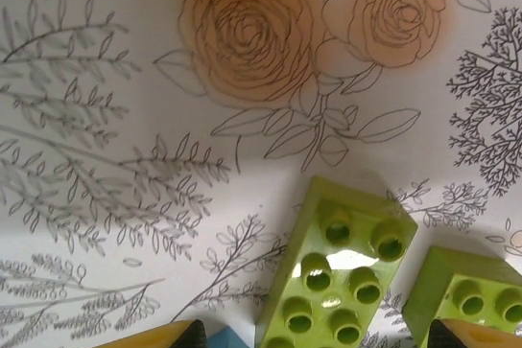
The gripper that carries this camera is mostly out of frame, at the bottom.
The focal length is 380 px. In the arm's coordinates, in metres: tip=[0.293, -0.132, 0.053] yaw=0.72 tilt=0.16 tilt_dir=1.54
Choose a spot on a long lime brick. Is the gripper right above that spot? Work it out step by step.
Long lime brick: at (336, 291)
Going straight down, the gripper lands at: (309, 294)
Error right in the image ≈ 0.009 m
Error up in the image ≈ -0.001 m
Image right, in the arm's axes = (cos(yaw), sin(yaw)) = (cos(0.72), sin(0.72)) = (0.752, 0.659)
Image up, in the arm's axes = (-sin(yaw), cos(yaw)) = (-0.659, 0.752)
Move = error right · image right + error up · image up = 0.009 · (0.752, 0.659) + (-0.001) · (-0.659, 0.752) = (0.007, 0.005) m
Target = tip + move = (0.293, -0.132) + (0.007, 0.005) = (0.300, -0.127) m
Distance to move = √(0.007² + 0.005²) = 0.009 m
Lined up (within 0.02 m)? 0.009 < 0.02, so yes
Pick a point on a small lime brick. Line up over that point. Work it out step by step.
Small lime brick: at (470, 301)
Going straight down, the gripper lands at: (309, 294)
Error right in the image ≈ 0.054 m
Error up in the image ≈ -0.009 m
Image right, in the arm's axes = (cos(yaw), sin(yaw)) = (cos(0.72), sin(0.72)) = (0.752, 0.659)
Image up, in the arm's axes = (-sin(yaw), cos(yaw)) = (-0.659, 0.752)
Move = error right · image right + error up · image up = 0.054 · (0.752, 0.659) + (-0.009) · (-0.659, 0.752) = (0.047, 0.029) m
Target = tip + move = (0.293, -0.132) + (0.047, 0.029) = (0.340, -0.103) m
Distance to move = √(0.047² + 0.029²) = 0.055 m
Lined up before moving (within 0.02 m)? 0.055 ≥ 0.02, so no
